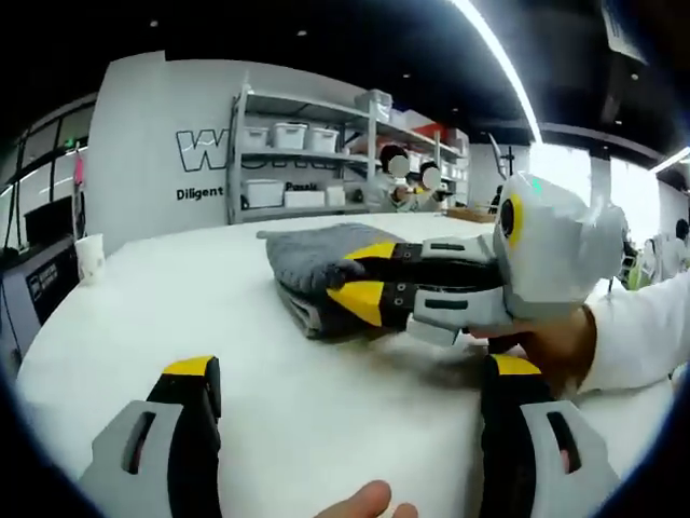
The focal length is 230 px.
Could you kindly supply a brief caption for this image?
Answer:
Gripper handling a folded grey cloth
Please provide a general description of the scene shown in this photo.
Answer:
A grey and white gripper with black and yellow fingers is positioned at a folded grey cloth on a white table, with a person's arm in a white sleeve beside it. Another pair of black and yellow gripper fingers and part of a hand appear at the bottom of the view. Behind the table, a metal shelving unit holding white bins stands near a white wall with lettering on it.
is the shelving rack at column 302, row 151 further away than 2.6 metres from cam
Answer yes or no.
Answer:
no
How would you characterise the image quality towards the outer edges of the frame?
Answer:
The edges show strong wide-angle distortion and darkened corners.
